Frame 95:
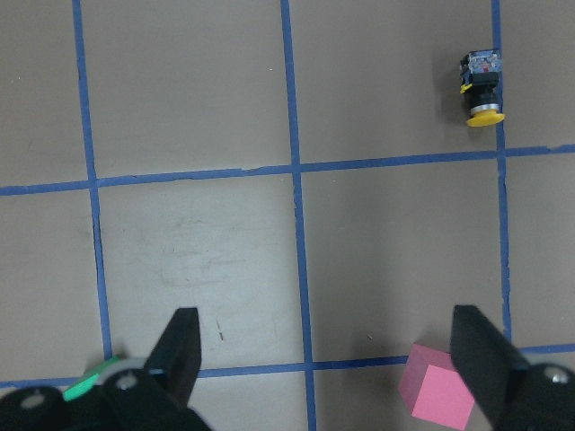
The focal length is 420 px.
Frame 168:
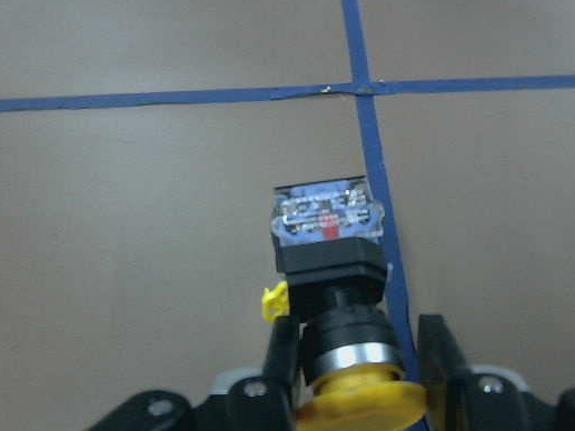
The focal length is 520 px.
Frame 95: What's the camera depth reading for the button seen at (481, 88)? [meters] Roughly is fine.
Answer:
The depth is 0.45 m.
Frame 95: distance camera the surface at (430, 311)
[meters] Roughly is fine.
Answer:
Roughly 0.50 m.
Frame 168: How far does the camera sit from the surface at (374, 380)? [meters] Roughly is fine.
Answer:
Its depth is about 0.14 m.
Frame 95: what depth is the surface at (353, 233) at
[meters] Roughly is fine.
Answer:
That's 0.49 m.
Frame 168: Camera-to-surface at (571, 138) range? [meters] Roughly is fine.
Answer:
Close to 0.26 m.
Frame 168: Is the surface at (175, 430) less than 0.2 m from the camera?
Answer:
Yes.
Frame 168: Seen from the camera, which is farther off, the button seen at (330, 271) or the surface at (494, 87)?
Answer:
I'd go with the surface at (494, 87).
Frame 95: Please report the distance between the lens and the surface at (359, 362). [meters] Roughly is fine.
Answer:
The surface at (359, 362) sits about 0.50 m away.
